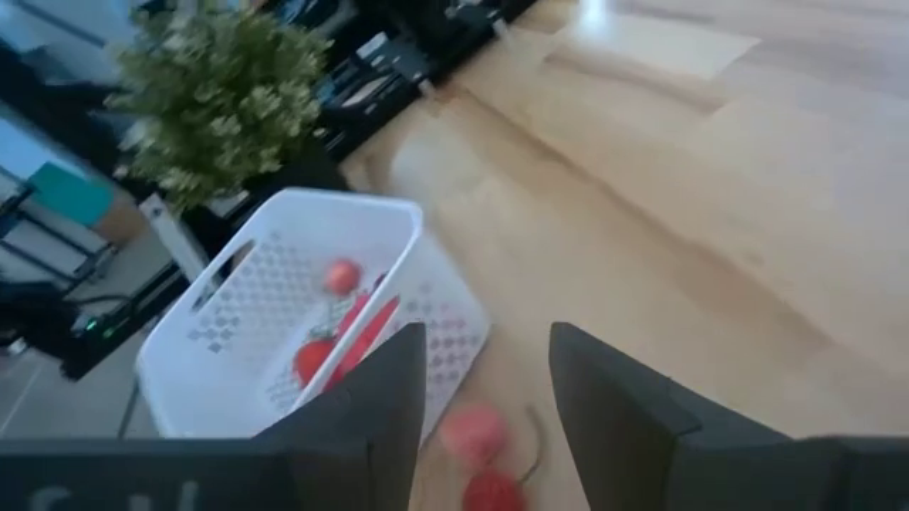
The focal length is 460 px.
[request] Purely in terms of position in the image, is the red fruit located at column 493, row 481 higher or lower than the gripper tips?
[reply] Lower.
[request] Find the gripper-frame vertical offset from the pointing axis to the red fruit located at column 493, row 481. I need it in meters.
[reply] Down by 0.098 meters.
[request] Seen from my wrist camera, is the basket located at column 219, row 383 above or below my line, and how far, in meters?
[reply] Down by 0.120 meters.
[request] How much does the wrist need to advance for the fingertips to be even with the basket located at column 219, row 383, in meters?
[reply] Approximately 0.146 meters.
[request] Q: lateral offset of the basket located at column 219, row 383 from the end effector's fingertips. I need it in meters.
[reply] Left by 0.156 meters.
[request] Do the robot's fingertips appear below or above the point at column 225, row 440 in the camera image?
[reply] Above.
